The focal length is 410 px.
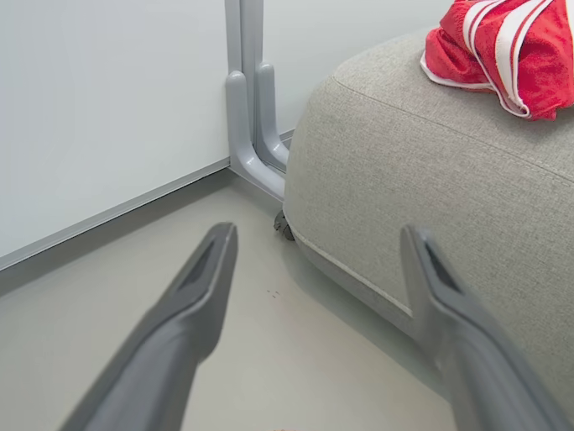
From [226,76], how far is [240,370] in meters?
0.453

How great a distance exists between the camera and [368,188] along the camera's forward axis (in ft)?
1.418

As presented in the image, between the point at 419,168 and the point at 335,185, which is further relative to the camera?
the point at 335,185

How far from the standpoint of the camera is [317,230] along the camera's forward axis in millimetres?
522

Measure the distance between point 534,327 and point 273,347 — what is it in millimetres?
320

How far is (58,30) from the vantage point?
47.1cm

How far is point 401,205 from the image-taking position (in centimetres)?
41.1

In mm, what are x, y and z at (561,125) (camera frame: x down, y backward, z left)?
(-81, -351, -246)

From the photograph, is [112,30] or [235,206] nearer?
[112,30]

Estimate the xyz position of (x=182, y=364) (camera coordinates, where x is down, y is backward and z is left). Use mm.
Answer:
(26, -72, 18)

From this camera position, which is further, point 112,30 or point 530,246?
point 112,30

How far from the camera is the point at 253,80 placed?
72.1 cm

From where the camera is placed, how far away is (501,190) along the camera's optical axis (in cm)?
34.8

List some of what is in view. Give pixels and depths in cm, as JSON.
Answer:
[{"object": "clothing", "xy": [525, 44], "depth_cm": 32.5}, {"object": "grey metal post", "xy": [252, 95], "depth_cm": 73.6}]

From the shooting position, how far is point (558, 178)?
0.327 meters

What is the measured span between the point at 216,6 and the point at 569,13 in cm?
46.0

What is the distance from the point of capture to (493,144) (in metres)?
0.358

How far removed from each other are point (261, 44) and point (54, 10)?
0.327 m
